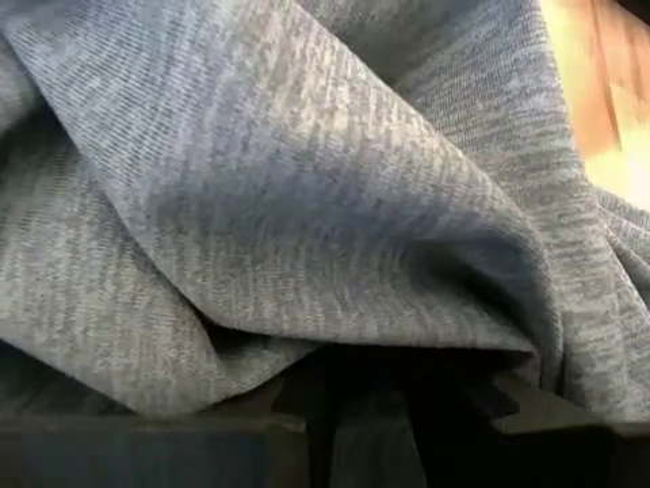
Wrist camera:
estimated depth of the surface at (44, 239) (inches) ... 3.1
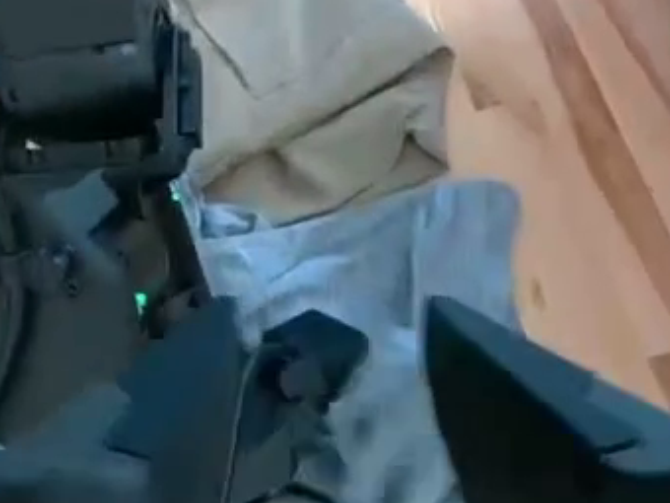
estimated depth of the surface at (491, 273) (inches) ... 16.8
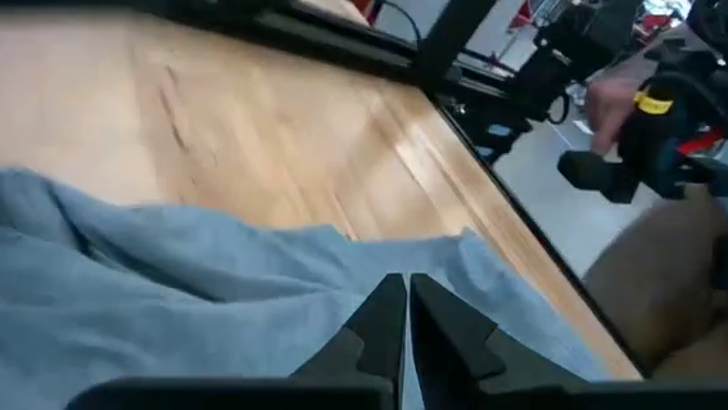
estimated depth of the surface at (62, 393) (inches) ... 4.5
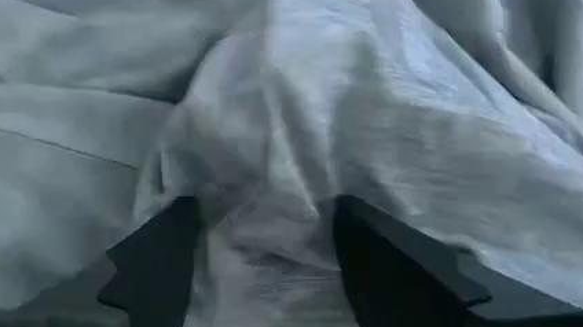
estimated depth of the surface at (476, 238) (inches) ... 4.8
